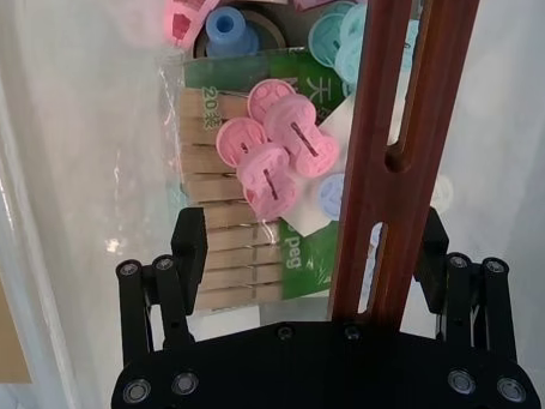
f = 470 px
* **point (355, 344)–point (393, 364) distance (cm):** 1.0
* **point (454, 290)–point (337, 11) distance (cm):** 13.4
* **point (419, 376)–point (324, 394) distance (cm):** 2.3
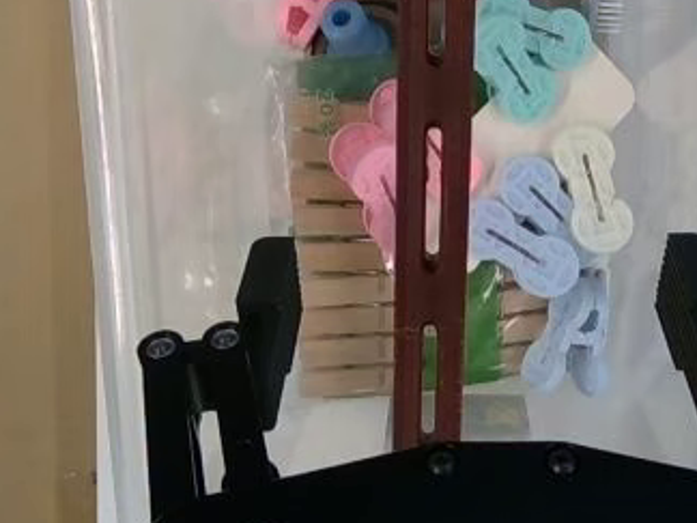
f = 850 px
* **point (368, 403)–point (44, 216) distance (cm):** 20.0
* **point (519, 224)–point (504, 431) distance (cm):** 9.9
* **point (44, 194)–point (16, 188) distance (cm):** 1.5
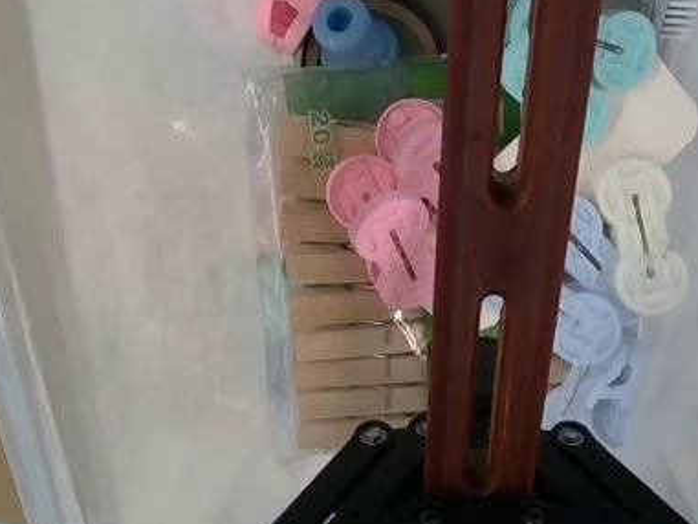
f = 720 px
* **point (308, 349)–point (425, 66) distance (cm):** 11.8
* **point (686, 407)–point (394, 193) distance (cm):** 19.4
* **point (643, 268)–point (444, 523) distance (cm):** 17.2
